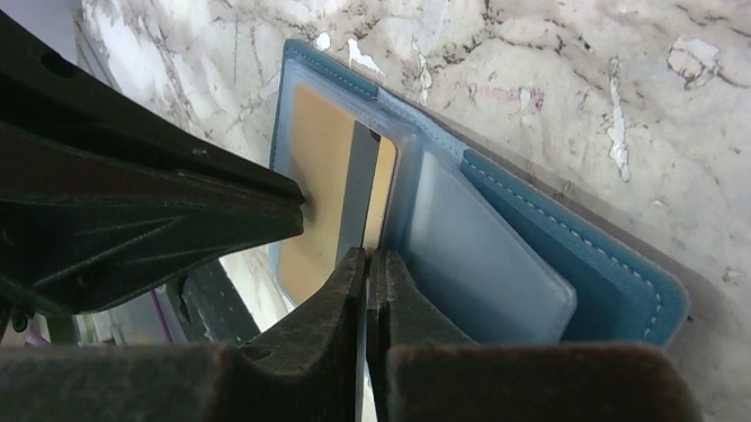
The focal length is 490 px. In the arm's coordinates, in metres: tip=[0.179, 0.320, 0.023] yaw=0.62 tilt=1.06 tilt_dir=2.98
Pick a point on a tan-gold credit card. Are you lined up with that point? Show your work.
Tan-gold credit card: at (340, 154)
Going straight down, the gripper lands at: (402, 249)
Offset right in the image ~ -0.017 m
Offset up in the image ~ 0.029 m
Image right, in the arm's axes = (cos(yaw), sin(yaw)) = (cos(0.62), sin(0.62)) = (0.814, 0.581)
Image up, in the arm's axes = (-sin(yaw), cos(yaw)) = (-0.581, 0.814)
Move = offset right * image right + offset up * image up = -0.017 * (0.814, 0.581) + 0.029 * (-0.581, 0.814) = (-0.031, 0.014) m
New position = tip + move = (0.179, 0.320) + (-0.031, 0.014) = (0.148, 0.334) m
Distance to move = sqrt((-0.031)**2 + 0.014**2) = 0.034 m
Lined up (within 0.02 m)? 0.034 >= 0.02, so no
